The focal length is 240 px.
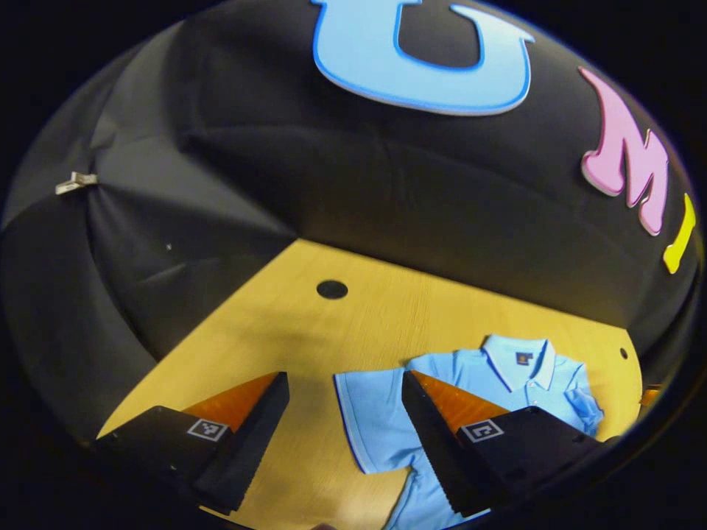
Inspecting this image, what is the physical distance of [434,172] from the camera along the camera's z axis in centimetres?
29.6

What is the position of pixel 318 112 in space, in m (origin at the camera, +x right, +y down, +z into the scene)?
(-0.048, -0.241, 0.264)

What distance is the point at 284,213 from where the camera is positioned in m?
0.466

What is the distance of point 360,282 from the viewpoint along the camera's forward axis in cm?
44.7

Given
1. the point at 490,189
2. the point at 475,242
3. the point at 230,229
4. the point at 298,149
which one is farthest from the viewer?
the point at 230,229

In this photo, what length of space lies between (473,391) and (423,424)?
0.224 metres

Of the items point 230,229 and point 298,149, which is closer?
point 298,149

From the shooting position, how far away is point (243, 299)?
35.6cm

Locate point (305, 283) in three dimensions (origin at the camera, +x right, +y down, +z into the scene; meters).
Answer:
(-0.087, 0.037, 0.421)

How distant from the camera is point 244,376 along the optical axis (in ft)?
0.783

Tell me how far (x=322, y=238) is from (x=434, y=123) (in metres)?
0.347

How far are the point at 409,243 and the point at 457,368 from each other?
0.264m

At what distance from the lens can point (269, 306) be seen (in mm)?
355

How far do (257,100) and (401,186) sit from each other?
28.0 centimetres

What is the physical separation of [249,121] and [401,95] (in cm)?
23.7

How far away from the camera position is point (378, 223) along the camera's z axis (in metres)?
0.417

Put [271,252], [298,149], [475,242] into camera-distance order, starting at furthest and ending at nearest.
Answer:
[271,252]
[475,242]
[298,149]

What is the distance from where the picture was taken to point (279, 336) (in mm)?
308

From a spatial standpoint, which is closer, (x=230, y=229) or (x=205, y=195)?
(x=205, y=195)

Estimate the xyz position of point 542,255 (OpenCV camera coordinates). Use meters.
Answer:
(0.345, -0.022, 0.333)

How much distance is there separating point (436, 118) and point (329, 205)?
251mm

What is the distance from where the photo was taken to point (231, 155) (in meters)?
0.345

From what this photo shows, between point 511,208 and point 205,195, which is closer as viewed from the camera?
point 511,208
